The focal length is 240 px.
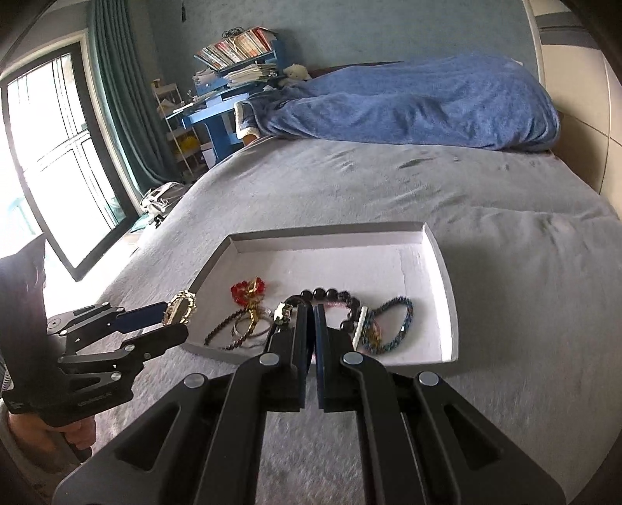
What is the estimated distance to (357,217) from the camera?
0.40 meters

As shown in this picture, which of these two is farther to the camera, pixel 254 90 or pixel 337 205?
pixel 254 90

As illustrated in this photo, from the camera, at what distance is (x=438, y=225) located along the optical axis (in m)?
0.34

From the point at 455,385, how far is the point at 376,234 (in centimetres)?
21.1

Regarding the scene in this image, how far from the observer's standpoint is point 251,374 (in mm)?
70

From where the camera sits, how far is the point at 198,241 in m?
0.45

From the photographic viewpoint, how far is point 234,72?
0.99m

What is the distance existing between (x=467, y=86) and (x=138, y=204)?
2403 mm

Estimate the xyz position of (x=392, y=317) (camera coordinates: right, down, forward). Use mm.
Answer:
(88, 65, 231)

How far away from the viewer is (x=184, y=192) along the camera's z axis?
148.9cm

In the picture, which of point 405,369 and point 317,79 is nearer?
point 405,369

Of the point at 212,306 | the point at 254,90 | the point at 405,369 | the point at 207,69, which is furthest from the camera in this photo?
the point at 207,69

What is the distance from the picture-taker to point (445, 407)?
5.3 cm

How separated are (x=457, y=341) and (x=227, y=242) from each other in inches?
13.05

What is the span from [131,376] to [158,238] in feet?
1.51

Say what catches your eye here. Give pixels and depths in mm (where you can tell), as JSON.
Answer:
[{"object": "tray", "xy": [439, 265], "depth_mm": 230}, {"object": "blue chain", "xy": [400, 322]}, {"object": "clip", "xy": [179, 312], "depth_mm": 168}, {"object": "small metal charm", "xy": [282, 311], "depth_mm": 257}, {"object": "window", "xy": [50, 155]}, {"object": "grey bedspread", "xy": [486, 202], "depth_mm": 358}]

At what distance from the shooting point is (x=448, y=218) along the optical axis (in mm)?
345

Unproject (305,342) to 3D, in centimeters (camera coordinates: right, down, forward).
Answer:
(-0.1, 3.5, 9.2)
